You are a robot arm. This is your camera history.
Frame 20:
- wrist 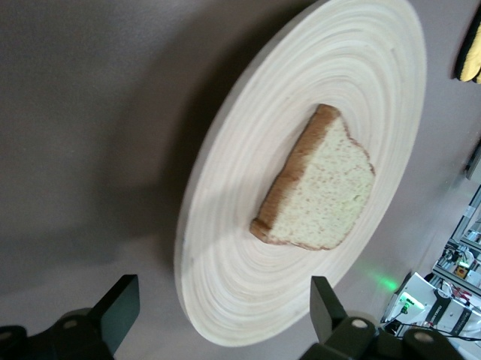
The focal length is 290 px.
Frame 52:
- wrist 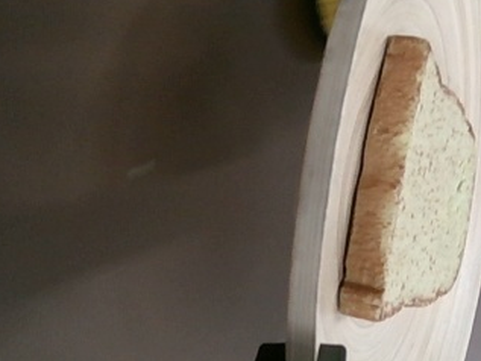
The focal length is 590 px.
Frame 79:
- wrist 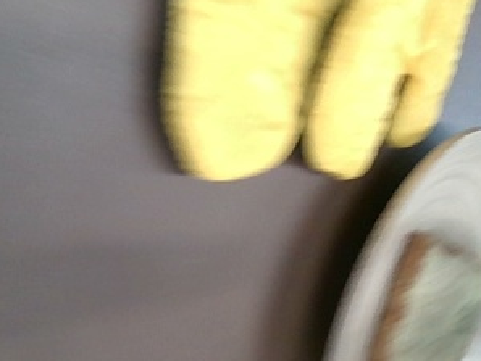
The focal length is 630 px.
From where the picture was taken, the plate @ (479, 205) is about 22 in away.
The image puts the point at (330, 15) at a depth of 13 in.
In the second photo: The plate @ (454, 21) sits 9 in from the camera.
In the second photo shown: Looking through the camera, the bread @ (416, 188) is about 8 in away.
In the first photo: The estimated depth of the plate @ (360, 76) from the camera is 10 in.
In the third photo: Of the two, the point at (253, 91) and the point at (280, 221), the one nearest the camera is the point at (253, 91).
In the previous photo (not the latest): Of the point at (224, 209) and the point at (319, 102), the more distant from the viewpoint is the point at (224, 209).
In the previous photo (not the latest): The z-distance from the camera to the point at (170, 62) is 11 in.
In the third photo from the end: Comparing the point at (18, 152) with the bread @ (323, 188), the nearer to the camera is the point at (18, 152).
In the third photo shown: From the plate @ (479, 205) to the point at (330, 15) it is 12 in.
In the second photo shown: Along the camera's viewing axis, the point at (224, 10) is 12 in out.
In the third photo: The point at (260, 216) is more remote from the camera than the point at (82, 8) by 4 in.
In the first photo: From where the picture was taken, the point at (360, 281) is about 24 in away.
